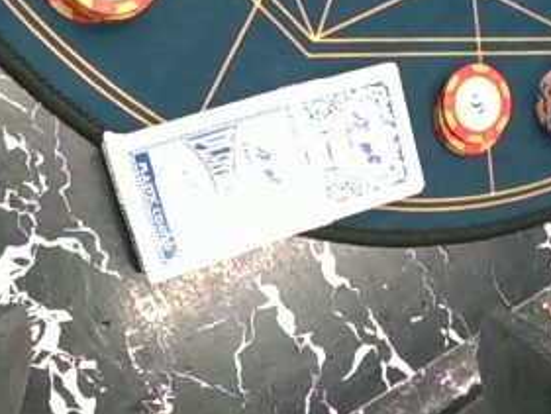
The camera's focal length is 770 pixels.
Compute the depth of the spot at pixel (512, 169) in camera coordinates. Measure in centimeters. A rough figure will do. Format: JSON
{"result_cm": 42}
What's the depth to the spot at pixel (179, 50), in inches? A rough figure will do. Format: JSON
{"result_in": 14}
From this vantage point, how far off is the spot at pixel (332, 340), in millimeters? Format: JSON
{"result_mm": 394}
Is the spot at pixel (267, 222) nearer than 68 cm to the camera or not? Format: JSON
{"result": true}
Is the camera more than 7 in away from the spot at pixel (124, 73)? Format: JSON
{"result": true}
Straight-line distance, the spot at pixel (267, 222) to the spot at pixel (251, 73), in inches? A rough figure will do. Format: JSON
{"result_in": 3}
